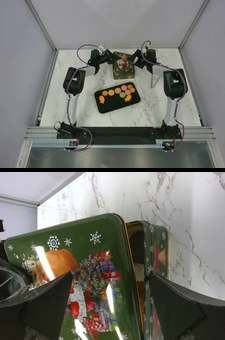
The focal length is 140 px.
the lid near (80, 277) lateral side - left
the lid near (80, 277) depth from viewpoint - 15.0 centimetres
